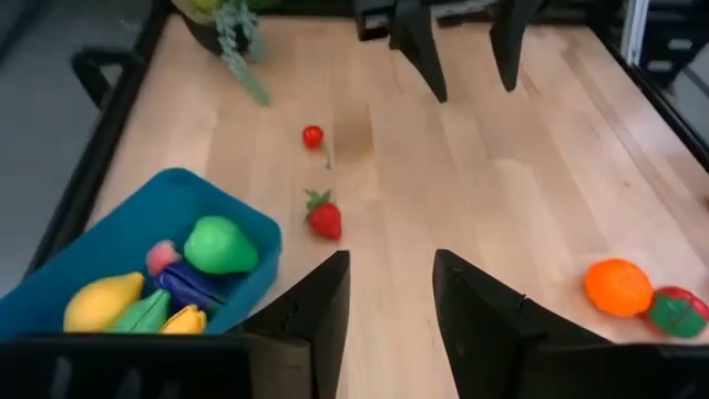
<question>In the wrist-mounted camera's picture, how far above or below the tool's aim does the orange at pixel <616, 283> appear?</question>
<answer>down by 0.116 m</answer>
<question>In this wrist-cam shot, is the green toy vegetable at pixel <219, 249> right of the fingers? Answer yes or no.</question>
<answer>no</answer>
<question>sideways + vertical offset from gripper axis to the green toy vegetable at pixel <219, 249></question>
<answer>left by 0.122 m, down by 0.078 m</answer>
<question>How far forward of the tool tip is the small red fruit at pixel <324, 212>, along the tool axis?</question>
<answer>0.216 m</answer>
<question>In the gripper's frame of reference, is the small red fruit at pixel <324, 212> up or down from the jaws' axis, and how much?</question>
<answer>down by 0.067 m</answer>
